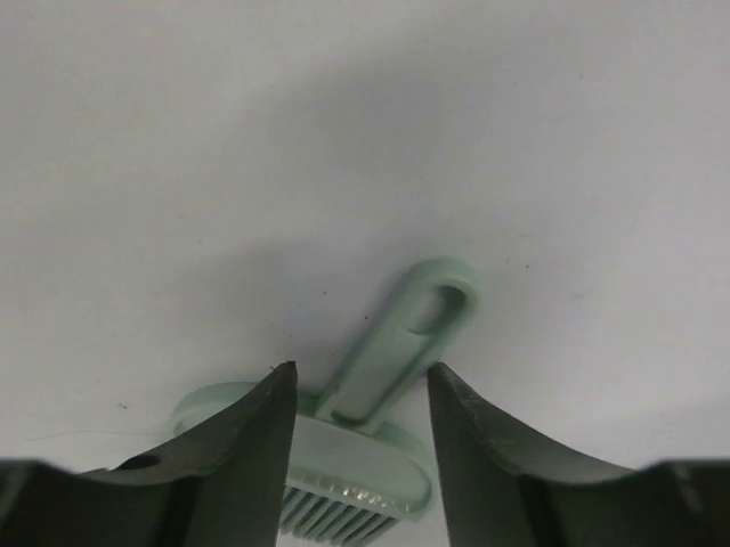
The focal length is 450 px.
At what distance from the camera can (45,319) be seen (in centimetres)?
15.9

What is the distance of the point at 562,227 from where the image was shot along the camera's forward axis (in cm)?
11.2

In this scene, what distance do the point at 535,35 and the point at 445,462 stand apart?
10.0 centimetres

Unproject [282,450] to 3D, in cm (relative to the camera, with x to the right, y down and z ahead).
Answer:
(-2.3, 4.6, 11.8)

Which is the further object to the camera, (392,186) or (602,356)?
(602,356)

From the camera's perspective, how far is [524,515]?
6.1 cm

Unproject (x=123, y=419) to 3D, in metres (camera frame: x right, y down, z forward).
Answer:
(-0.113, 0.066, 0.204)

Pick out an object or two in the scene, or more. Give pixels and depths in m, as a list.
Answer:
- mint-green brush [365,455]: 0.183 m

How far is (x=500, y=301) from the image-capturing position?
0.431 feet

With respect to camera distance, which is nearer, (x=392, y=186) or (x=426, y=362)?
(x=392, y=186)

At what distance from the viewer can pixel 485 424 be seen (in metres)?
0.076

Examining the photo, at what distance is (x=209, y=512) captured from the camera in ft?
0.215

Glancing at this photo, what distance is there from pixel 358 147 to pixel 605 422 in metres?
0.141

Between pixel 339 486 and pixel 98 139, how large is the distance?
161 millimetres

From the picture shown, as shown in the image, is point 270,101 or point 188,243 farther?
point 188,243

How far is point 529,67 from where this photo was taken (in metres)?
0.088

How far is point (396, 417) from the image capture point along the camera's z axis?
0.577 ft

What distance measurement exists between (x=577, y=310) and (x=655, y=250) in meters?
0.027
